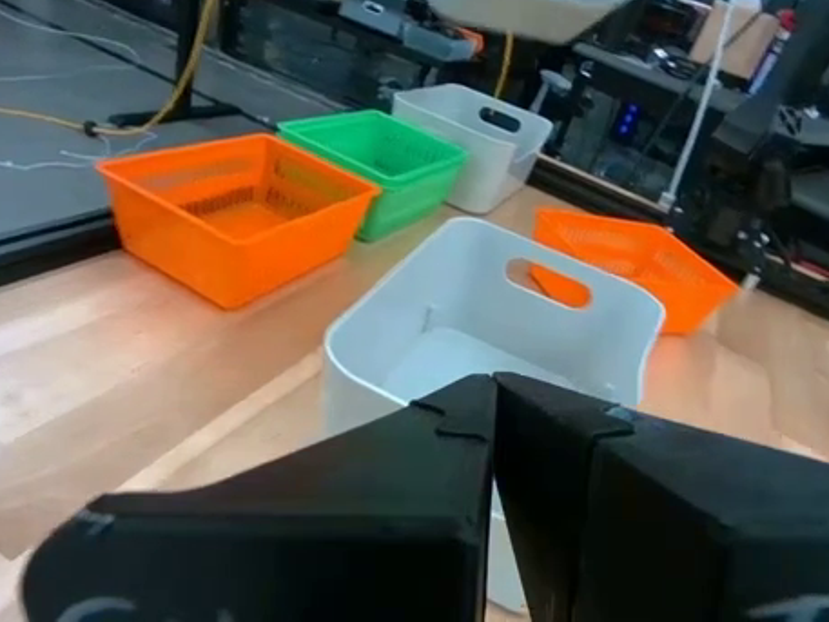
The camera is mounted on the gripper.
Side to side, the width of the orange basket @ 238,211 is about 172 mm.
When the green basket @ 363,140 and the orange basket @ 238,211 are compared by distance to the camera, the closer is the orange basket.
